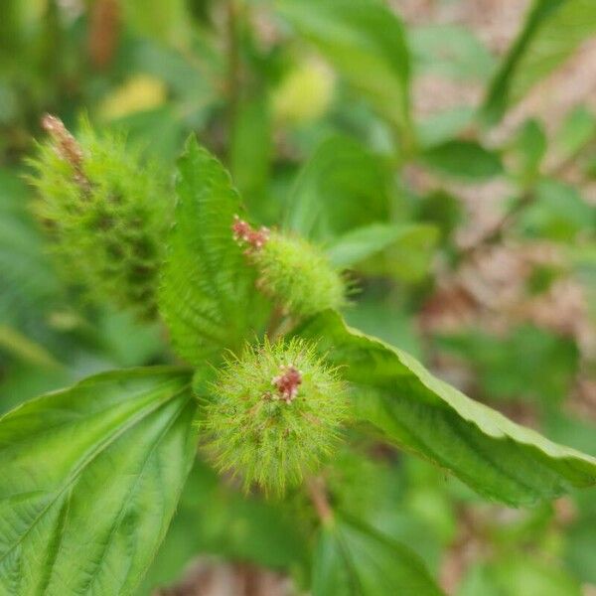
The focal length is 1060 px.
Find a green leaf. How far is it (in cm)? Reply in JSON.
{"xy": [207, 265], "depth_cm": 14.3}
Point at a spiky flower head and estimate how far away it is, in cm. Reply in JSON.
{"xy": [101, 213], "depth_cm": 14.8}
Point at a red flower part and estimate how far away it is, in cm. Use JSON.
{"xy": [287, 382], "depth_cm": 12.6}
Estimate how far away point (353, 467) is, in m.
0.186
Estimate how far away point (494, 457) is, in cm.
13.6
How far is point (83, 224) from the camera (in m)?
0.148
